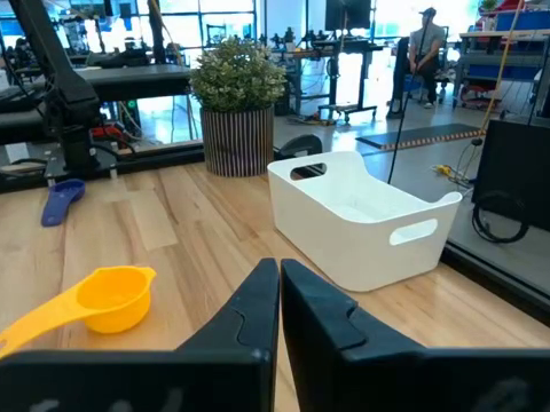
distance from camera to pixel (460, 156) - 354.3cm.
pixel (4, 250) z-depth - 43.9cm.
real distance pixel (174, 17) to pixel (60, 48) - 478.5cm.
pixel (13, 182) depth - 61.6cm.
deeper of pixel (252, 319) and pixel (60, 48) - Pixel (60, 48).
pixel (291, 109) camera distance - 523.2cm.
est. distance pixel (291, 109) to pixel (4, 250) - 502.5cm.
